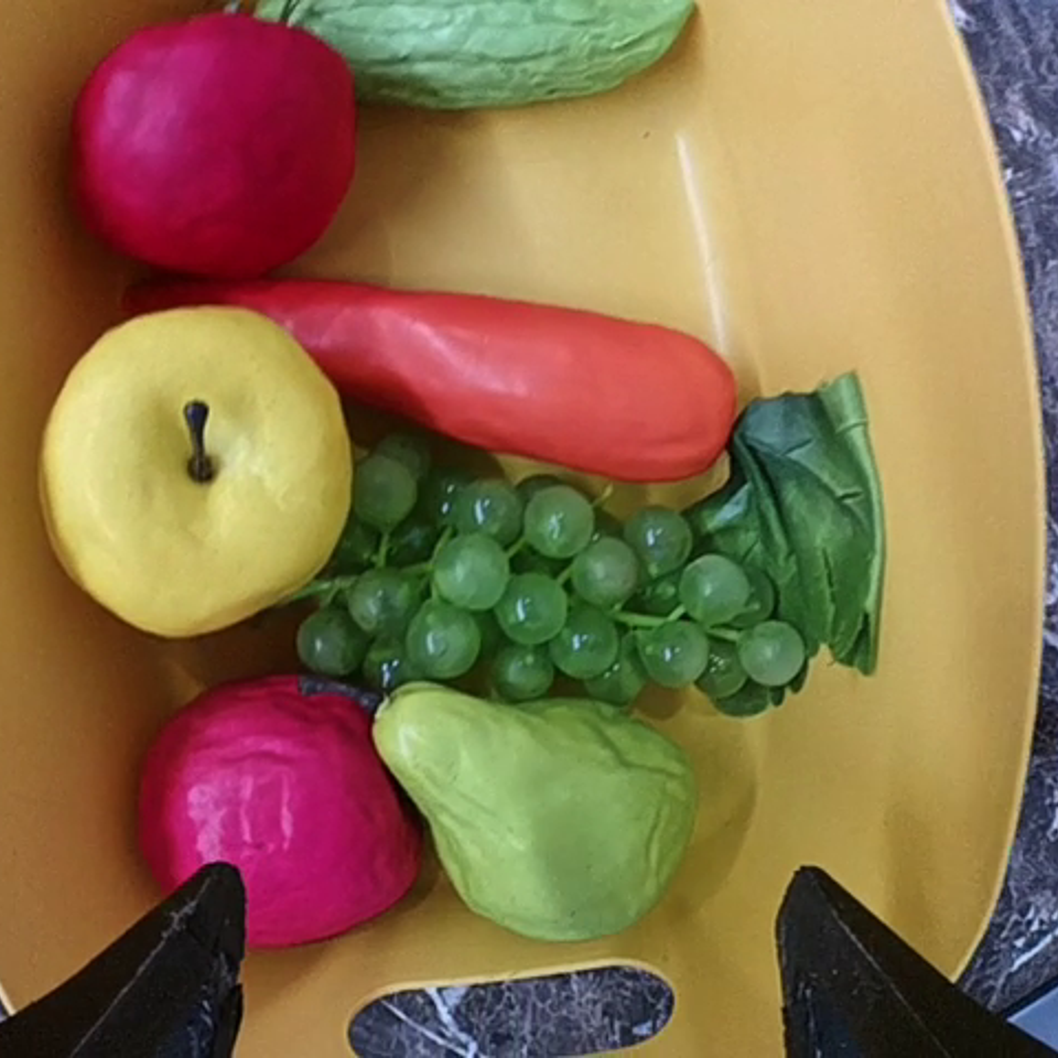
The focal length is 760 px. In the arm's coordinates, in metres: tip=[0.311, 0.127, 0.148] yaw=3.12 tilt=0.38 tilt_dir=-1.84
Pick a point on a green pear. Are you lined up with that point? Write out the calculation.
Green pear: at (558, 803)
Spot straight below the gripper: (483, 739)
Error right in the image: about 0.016 m
Error up in the image: about -0.016 m
Image right, in the arm's axes = (cos(yaw), sin(yaw)) = (cos(3.12), sin(3.12)) = (-1.000, 0.022)
Image up, in the arm's axes = (-sin(yaw), cos(yaw)) = (-0.022, -1.000)
Move = error right * image right + error up * image up = 0.016 * (-1.000, 0.022) + (-0.016) * (-0.022, -1.000) = (-0.016, 0.016) m
Goal = tip + move = (0.311, 0.127) + (-0.016, 0.016) = (0.295, 0.143) m
Length of the move = sqrt((-0.016)^2 + 0.016^2) = 0.023 m
Lined up (within 0.02 m)? 0.023 >= 0.02, so no
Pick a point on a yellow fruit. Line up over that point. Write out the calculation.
Yellow fruit: at (181, 552)
Spot straight below the gripper: (483, 739)
Error right in the image: about -0.061 m
Error up in the image: about 0.044 m
Image right, in the arm's axes = (cos(yaw), sin(yaw)) = (cos(3.12), sin(3.12)) = (-1.000, 0.022)
Image up, in the arm's axes = (-sin(yaw), cos(yaw)) = (-0.022, -1.000)
Move = error right * image right + error up * image up = -0.061 * (-1.000, 0.022) + 0.044 * (-0.022, -1.000) = (0.060, -0.045) m
Goal = tip + move = (0.311, 0.127) + (0.060, -0.045) = (0.371, 0.082) m
Length of the move = sqrt(0.060^2 + (-0.045)^2) = 0.075 m
Lined up to begin with (within 0.02 m)? 0.075 >= 0.02, so no
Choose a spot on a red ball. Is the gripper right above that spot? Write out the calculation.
Red ball: at (214, 122)
Spot straight below the gripper: (483, 739)
Error right in the image: about -0.058 m
Error up in the image: about 0.137 m
Image right, in the arm's axes = (cos(yaw), sin(yaw)) = (cos(3.12), sin(3.12)) = (-1.000, 0.022)
Image up, in the arm's axes = (-sin(yaw), cos(yaw)) = (-0.022, -1.000)
Move = error right * image right + error up * image up = -0.058 * (-1.000, 0.022) + 0.137 * (-0.022, -1.000) = (0.055, -0.138) m
Goal = tip + move = (0.311, 0.127) + (0.055, -0.138) = (0.366, -0.011) m
Length of the move = sqrt(0.055^2 + (-0.138)^2) = 0.149 m
Lined up (within 0.02 m)? 0.149 >= 0.02, so no
